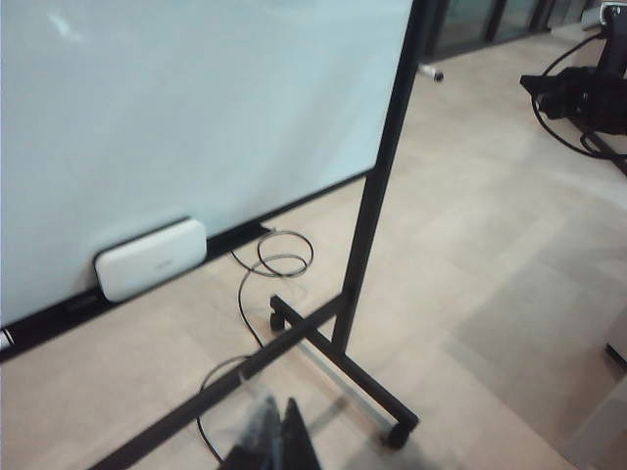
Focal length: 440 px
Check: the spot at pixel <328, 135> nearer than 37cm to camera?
Nope
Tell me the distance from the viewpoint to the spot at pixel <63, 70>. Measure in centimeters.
I'd estimate 37.4cm.
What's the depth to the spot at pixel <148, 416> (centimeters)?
Close to 112.3cm.
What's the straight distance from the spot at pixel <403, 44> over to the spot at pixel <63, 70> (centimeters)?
It comes to 50.2cm.
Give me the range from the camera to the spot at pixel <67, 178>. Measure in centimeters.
Close to 42.4cm.
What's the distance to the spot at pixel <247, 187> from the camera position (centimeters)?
61.1cm.
